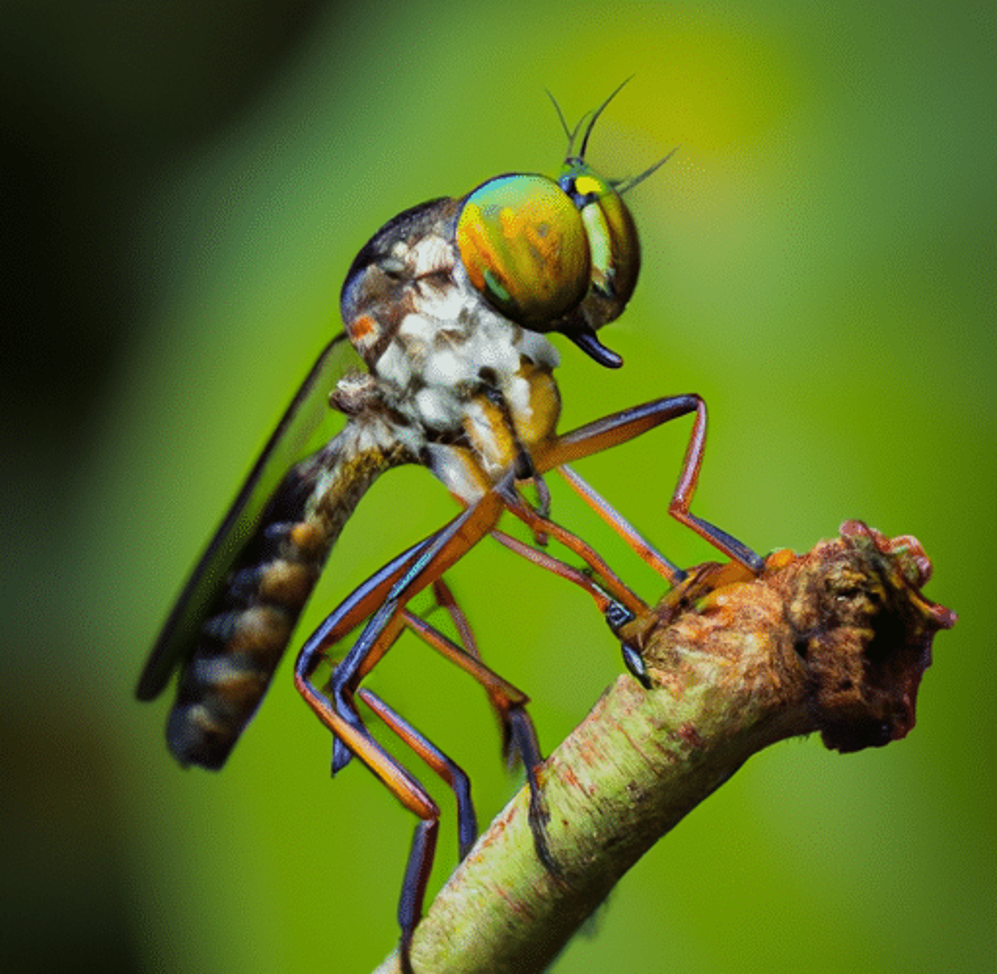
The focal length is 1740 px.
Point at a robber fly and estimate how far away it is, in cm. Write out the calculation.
Location: (450, 423)
Edges: (217, 766), (606, 104)
Size in the image = √((606 − 217)² + (766 − 104)²) = 768 px
Physical size ≈ 1.3 cm
Distance from the camera = focal length × physical size ÷ size in the image = 1740 × 1.3 ÷ 768 = 2.9 cm
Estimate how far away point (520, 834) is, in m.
0.02
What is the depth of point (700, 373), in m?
0.03
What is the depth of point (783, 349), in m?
0.03
